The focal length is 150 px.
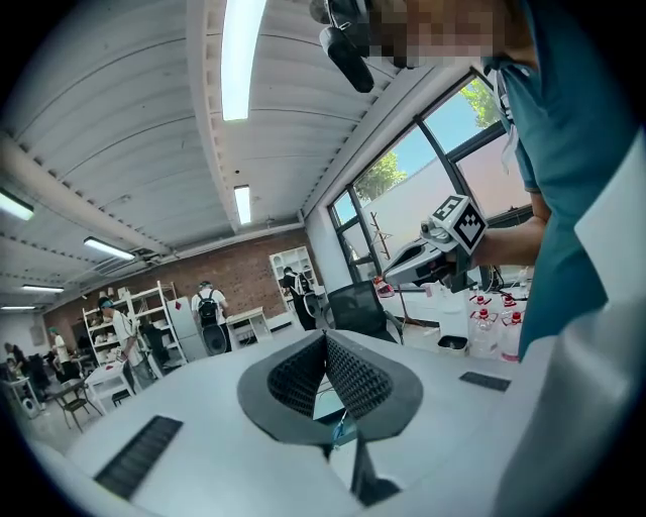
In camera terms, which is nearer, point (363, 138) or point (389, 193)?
point (363, 138)

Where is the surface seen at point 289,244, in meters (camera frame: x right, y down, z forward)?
(-1.023, -0.339, 4.522)

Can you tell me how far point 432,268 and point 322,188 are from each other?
132.12 inches

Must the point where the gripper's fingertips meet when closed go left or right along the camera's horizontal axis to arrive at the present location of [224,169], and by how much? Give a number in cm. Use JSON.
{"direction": "left", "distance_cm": 142.0}

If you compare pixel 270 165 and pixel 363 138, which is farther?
pixel 270 165

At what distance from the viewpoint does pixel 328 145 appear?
213.3 cm

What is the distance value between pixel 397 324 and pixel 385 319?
318mm

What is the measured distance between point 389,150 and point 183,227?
14.006ft

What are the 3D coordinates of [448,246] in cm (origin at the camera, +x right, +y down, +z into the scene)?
(18.5, -1.4, 18.8)

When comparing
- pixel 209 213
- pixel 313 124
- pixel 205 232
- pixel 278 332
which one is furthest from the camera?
pixel 278 332

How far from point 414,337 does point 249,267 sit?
13.233 feet

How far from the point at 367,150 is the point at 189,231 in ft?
13.350

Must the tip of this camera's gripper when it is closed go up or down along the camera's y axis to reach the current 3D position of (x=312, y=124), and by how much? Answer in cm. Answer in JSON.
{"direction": "up", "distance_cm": 176.4}

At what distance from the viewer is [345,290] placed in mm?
1605

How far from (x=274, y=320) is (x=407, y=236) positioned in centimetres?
383.9

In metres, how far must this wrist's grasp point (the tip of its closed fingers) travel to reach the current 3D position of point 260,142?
2.303

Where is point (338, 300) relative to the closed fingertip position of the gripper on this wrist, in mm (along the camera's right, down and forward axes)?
(155, 416, 1461)

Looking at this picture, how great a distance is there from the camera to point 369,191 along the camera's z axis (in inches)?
105.11

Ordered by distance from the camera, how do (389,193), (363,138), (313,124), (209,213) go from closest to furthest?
(313,124) → (363,138) → (389,193) → (209,213)

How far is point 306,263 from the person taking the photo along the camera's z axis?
440.5cm

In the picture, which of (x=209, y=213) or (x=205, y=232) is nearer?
(x=209, y=213)

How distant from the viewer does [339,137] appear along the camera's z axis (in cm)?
200.7

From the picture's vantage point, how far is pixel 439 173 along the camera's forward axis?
150.2 cm

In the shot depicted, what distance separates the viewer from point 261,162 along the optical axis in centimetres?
199.2

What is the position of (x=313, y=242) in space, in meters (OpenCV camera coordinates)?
(-0.298, -0.407, 4.639)

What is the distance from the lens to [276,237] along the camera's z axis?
4.415m

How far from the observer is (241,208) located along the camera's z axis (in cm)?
233.7
